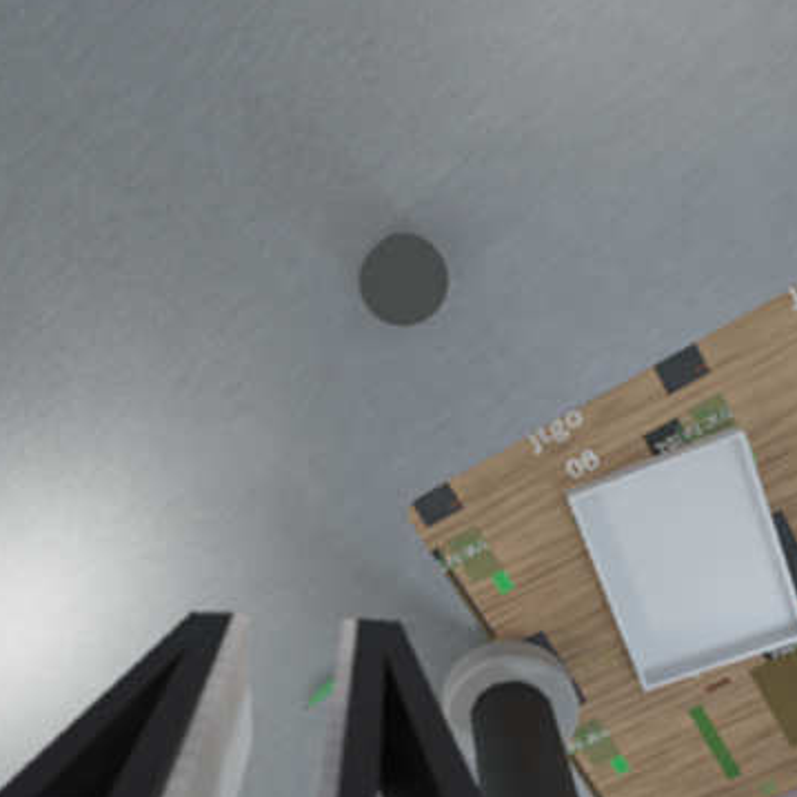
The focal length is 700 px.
fingertips → the tray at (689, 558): 16.9 in
fingertips → the cylinder: 11.4 in
fingertips → pixel (305, 602): 16.0 in
fingertips → pixel (298, 442): 14.4 in
